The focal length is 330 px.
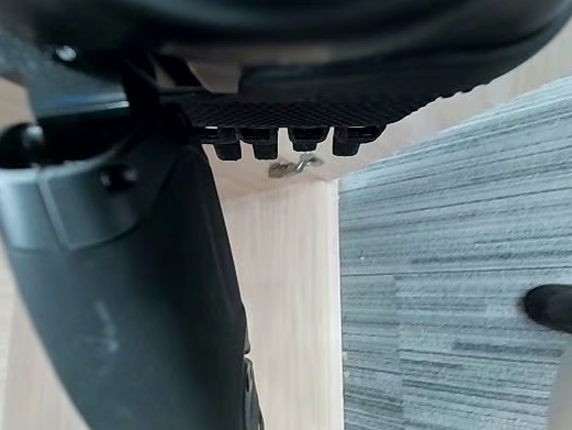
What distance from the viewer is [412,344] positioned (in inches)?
22.72

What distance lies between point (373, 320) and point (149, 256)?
63.6cm

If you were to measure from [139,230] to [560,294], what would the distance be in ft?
1.939

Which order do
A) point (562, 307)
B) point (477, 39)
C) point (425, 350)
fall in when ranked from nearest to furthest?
point (477, 39), point (562, 307), point (425, 350)

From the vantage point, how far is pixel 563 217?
1.574 ft

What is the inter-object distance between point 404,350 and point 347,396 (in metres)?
0.152

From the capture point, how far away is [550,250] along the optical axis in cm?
48.3

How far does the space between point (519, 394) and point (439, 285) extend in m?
0.190

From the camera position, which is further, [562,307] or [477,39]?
[562,307]

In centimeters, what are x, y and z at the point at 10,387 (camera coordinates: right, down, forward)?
(-42.6, 26.7, 50.7)

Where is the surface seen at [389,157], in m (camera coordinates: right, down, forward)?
(0.208, -0.115, 0.664)

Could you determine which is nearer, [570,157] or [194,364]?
[194,364]

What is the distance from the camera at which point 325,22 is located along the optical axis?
4.6 centimetres

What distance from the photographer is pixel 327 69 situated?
5.5 cm

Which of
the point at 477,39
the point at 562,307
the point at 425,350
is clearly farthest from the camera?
the point at 425,350

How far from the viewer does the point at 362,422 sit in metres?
0.604

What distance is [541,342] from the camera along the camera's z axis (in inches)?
18.50

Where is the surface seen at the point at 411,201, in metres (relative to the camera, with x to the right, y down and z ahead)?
(0.238, -0.025, 0.622)

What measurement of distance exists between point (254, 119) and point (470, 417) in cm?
62.5

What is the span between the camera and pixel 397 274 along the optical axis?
613 millimetres

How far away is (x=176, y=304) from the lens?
56 mm

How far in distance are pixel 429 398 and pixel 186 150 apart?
641mm
